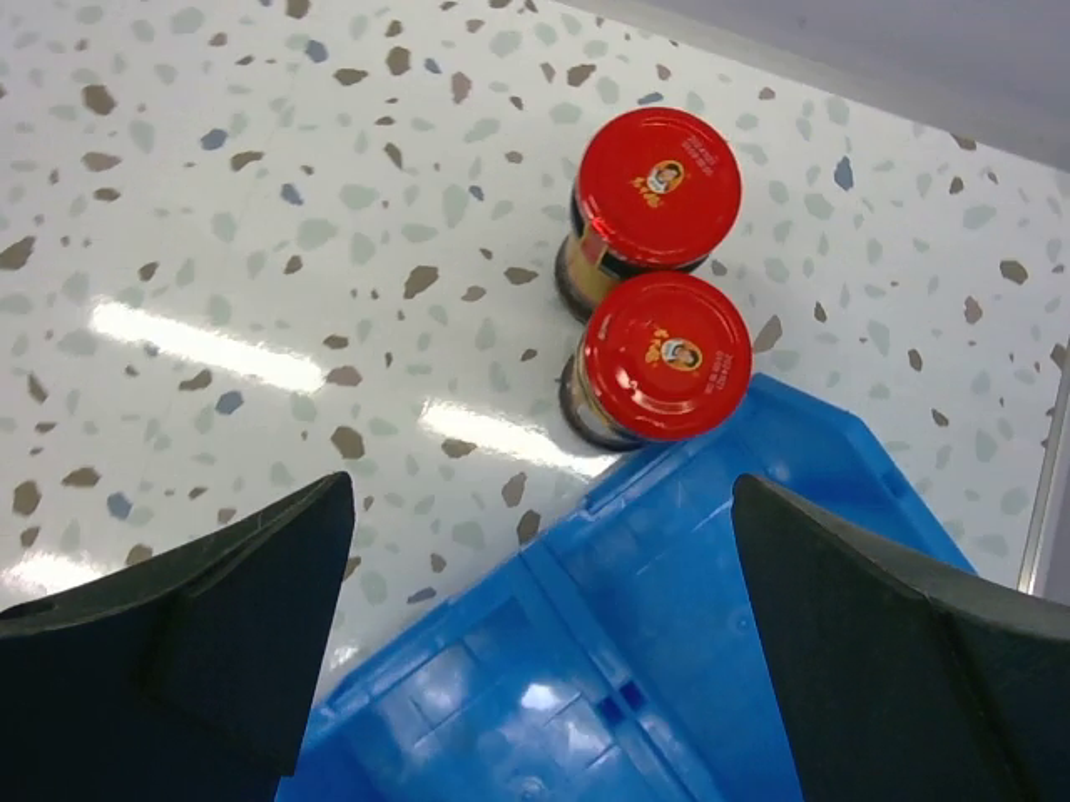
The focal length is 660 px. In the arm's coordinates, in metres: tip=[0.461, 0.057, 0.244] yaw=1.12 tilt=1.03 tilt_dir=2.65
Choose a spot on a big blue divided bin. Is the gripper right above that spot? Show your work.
Big blue divided bin: pixel (596, 672)
Where the gripper would land: (518, 504)
Gap right in the picture ~ 0.029 m
Gap up in the picture ~ -0.067 m
Picture right, in the arm's axes = (cos(yaw), sin(yaw)) = (cos(1.12), sin(1.12)) = (0.436, 0.900)
Picture up, in the arm's axes = (-sin(yaw), cos(yaw)) = (-0.900, 0.436)
Move = gap right * picture right + gap up * picture up = 0.029 * (0.436, 0.900) + (-0.067) * (-0.900, 0.436) = (0.073, -0.003) m
New position = tip + move = (0.461, 0.057) + (0.073, -0.003) = (0.534, 0.054) m
Length of the move = sqrt(0.073**2 + (-0.003)**2) = 0.073 m
Lined up (within 0.02 m)? 0.073 >= 0.02, so no
